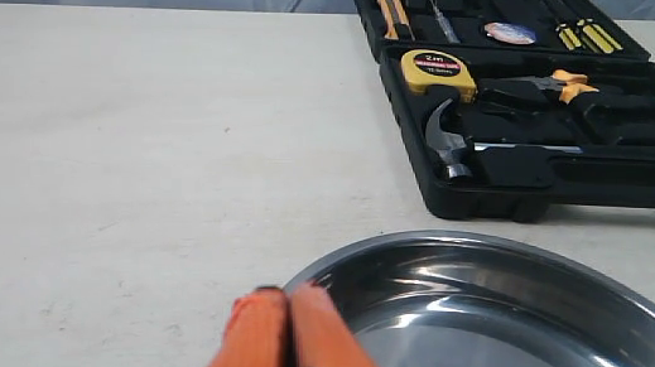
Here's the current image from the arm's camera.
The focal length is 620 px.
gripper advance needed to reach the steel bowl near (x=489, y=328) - 18 centimeters
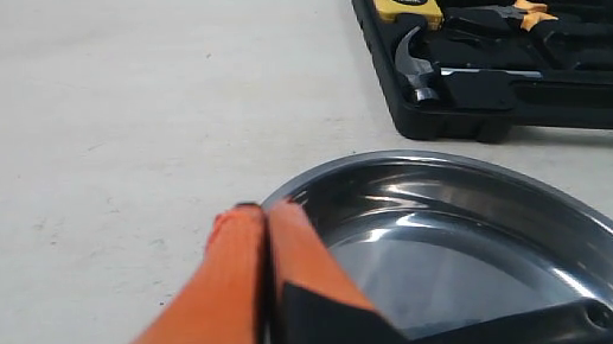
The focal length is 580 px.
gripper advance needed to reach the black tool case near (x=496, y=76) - 31 centimeters
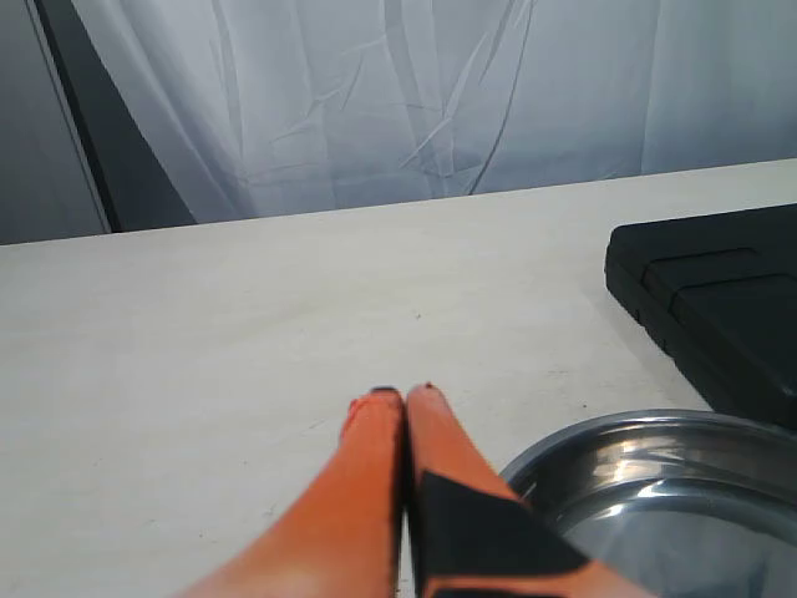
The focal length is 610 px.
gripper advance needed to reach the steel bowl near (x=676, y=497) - 16 centimeters
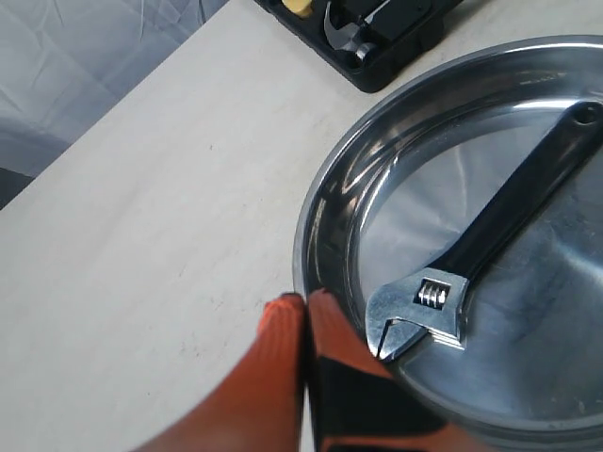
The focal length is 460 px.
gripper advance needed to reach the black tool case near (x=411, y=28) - 28 centimeters
